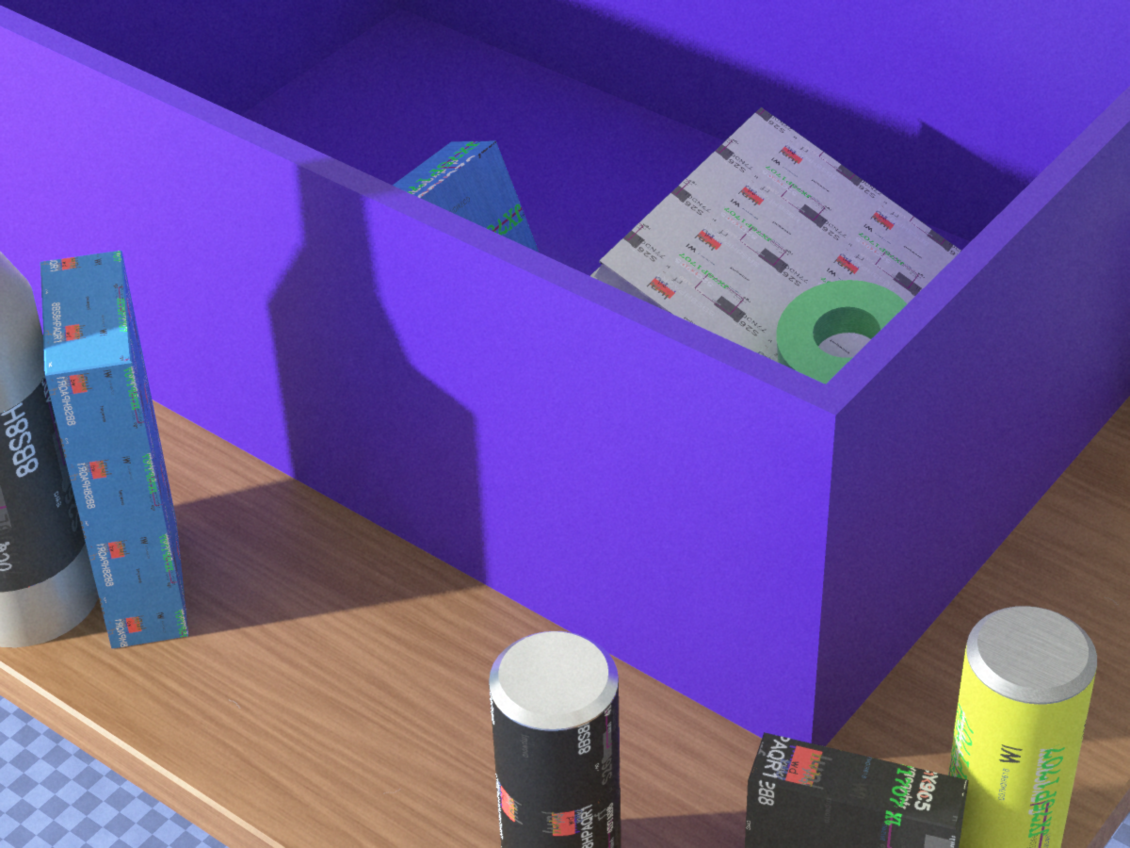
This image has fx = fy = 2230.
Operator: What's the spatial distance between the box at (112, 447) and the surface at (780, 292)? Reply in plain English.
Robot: I get 340mm.
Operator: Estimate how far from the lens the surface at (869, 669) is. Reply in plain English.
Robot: Its depth is about 1057mm.
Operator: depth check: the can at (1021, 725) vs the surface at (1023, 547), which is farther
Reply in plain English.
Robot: The surface at (1023, 547) sits farther back.
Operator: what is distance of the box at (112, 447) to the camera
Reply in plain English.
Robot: Approximately 1021mm.
